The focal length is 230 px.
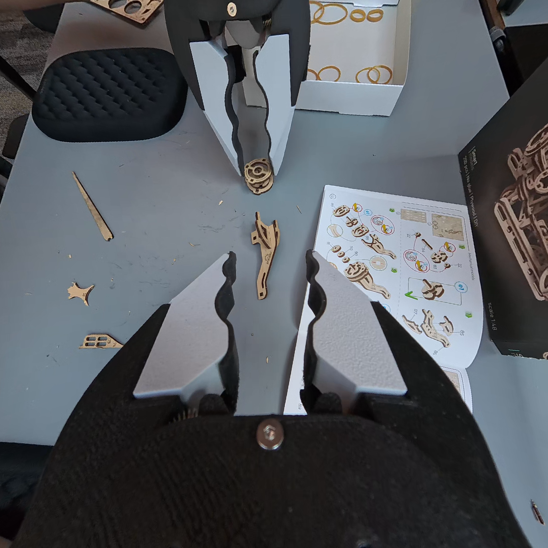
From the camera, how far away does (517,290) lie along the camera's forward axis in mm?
172

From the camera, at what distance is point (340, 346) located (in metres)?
0.07

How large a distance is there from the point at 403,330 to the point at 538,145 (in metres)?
0.19

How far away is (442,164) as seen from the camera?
0.24 m

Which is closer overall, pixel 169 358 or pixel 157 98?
pixel 169 358

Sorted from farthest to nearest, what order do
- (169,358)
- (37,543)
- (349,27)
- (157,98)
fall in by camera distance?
(349,27), (157,98), (169,358), (37,543)

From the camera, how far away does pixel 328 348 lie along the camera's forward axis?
0.243 ft

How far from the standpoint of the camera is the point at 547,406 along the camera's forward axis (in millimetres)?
182

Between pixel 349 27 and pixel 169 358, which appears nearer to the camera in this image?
pixel 169 358

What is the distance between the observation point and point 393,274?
0.656 feet

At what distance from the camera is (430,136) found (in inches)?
9.87

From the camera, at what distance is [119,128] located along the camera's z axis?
0.26m

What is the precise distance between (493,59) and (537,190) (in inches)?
9.23

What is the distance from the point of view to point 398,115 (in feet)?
0.85

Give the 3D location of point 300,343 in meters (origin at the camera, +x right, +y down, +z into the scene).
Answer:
(0.023, 0.061, 0.202)

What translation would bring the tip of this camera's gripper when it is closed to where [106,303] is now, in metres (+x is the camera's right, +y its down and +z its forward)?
(-0.164, 0.043, 0.074)

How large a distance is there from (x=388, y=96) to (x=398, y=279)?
193mm

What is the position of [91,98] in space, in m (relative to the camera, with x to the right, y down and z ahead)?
(-0.216, -0.208, 0.271)

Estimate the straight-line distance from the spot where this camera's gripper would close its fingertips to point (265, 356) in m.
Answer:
0.10

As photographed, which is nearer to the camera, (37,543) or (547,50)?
(37,543)

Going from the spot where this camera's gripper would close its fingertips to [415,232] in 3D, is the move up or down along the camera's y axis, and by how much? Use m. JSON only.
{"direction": "up", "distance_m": 0.026}

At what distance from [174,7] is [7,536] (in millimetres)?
385

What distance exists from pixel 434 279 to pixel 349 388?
7.05 inches

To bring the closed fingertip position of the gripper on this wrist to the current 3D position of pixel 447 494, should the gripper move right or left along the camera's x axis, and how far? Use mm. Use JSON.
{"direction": "right", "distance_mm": 33}

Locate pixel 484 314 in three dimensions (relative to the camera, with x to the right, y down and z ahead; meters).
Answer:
(0.184, 0.036, 0.201)

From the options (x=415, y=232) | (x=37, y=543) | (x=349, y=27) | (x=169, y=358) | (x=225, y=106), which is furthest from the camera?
(x=349, y=27)
